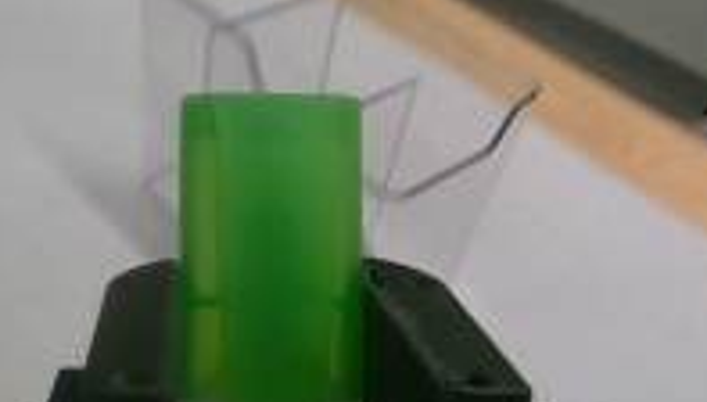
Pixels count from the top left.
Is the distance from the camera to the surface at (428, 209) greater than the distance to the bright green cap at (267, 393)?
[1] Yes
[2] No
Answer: 1
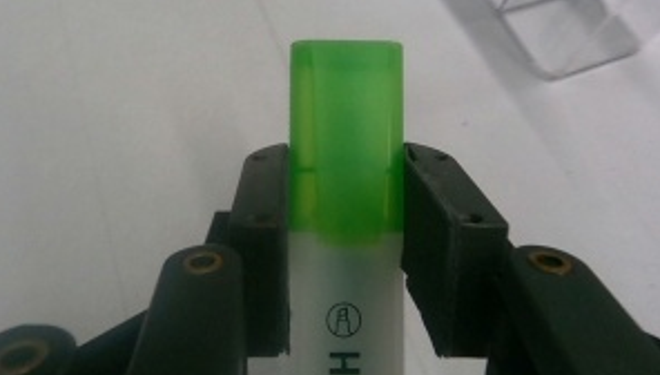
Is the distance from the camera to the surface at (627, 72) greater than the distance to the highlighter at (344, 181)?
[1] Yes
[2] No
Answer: 1
